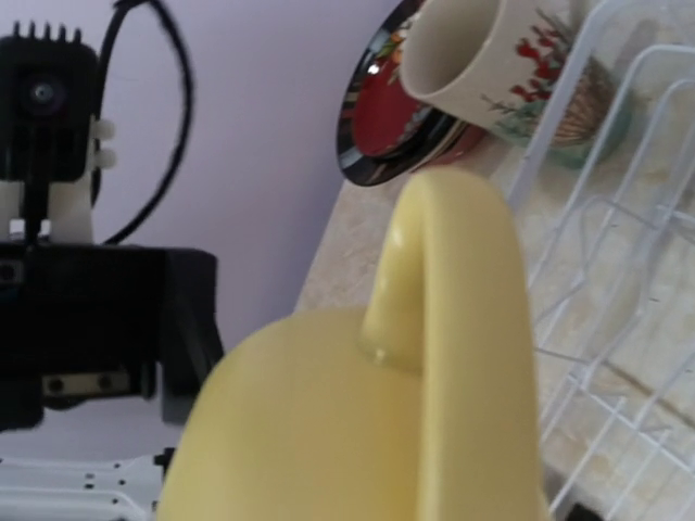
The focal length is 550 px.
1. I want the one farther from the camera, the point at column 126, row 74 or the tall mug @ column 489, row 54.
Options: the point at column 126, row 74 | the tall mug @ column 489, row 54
the point at column 126, row 74
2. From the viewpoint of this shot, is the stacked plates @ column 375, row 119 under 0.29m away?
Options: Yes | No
No
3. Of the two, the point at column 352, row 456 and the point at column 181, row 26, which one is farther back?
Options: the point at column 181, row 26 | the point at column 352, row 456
the point at column 181, row 26
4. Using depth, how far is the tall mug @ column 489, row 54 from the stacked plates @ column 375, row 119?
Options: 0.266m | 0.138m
0.266m
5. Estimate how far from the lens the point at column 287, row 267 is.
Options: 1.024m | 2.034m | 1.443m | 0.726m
0.726m
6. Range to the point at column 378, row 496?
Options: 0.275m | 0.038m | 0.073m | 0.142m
0.073m
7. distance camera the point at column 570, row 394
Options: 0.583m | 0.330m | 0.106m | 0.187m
0.330m
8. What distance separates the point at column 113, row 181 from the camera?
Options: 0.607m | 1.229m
0.607m
